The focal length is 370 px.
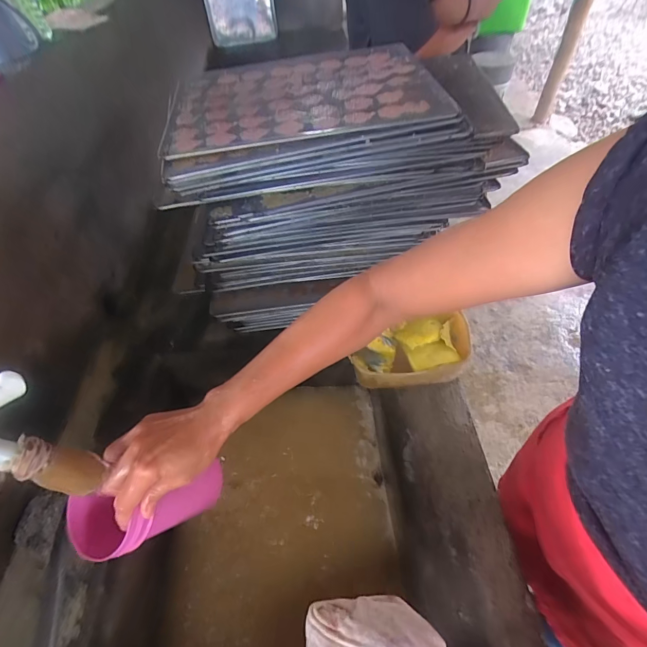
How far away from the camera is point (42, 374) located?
0.596 meters

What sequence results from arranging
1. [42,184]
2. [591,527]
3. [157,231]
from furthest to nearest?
1. [157,231]
2. [42,184]
3. [591,527]

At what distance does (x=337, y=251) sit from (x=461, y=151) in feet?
0.865

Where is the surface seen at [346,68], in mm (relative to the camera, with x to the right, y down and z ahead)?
(46, -497, 714)

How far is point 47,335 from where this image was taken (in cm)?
61.9

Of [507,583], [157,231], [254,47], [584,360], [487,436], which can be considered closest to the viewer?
[584,360]

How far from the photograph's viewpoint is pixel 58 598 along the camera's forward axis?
487 millimetres

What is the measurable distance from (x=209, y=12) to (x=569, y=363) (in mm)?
2435

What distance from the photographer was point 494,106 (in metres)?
0.669

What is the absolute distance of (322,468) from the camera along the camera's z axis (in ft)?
2.449

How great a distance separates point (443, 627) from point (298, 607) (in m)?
0.272

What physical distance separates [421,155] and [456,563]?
1.873ft

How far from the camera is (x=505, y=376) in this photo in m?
1.446

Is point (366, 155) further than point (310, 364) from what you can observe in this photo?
Yes

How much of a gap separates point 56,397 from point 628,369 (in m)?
0.748

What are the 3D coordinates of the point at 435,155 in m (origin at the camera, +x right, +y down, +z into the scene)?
(0.171, -0.257, 0.559)

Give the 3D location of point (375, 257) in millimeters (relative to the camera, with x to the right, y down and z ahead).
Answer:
(102, -130, 719)

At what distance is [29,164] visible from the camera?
0.631 meters

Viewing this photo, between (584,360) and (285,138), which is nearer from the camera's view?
(584,360)

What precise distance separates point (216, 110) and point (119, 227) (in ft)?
1.336

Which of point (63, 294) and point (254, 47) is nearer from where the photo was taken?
point (63, 294)

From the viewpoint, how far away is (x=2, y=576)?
504 mm

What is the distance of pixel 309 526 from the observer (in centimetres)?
68.0
